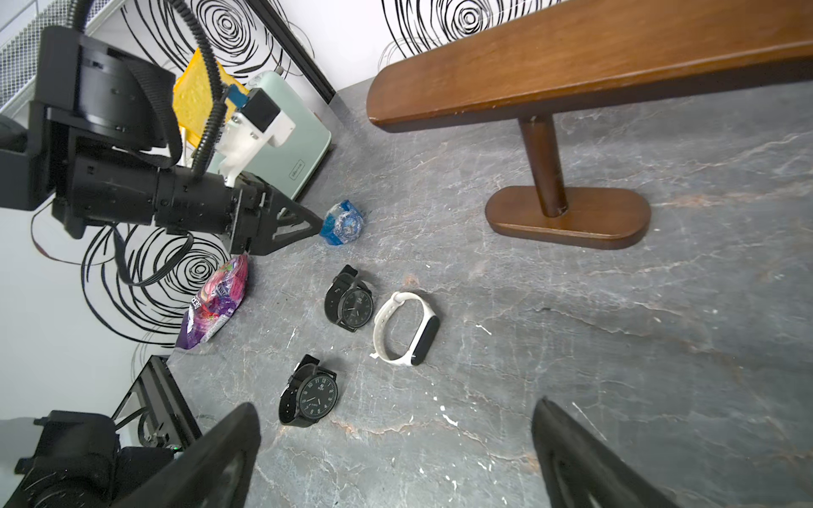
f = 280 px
Moving sideways at a steady speed, the dark brown wooden stand near (594,217) would exit the picture slowest by heading which way, right or left? left
If you stood in front of the camera looking at it, would the dark brown wooden stand near (594,217) be on your right? no
